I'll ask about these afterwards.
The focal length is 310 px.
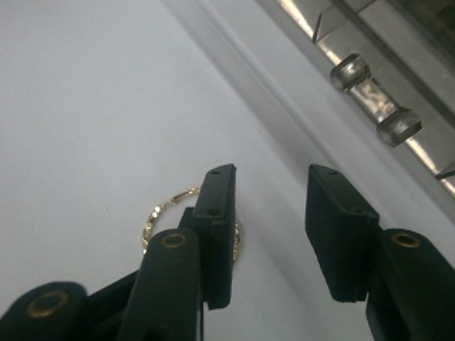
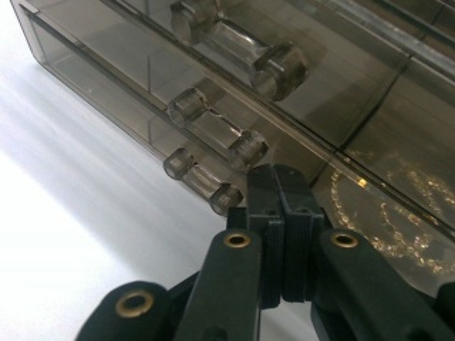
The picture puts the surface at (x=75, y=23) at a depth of 12.5 cm.
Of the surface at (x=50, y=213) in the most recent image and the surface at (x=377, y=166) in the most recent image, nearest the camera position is the surface at (x=377, y=166) in the most recent image.
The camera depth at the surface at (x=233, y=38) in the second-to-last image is 16.4 cm.
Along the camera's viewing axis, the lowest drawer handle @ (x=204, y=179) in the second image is 13.3 cm out.
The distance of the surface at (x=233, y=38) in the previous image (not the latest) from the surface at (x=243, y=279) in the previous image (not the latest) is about 12.1 cm.
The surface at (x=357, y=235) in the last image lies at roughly 7.0 cm from the camera.
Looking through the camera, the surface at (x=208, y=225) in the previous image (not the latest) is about 7.0 cm away.
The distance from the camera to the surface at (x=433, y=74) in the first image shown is 15.4 cm.
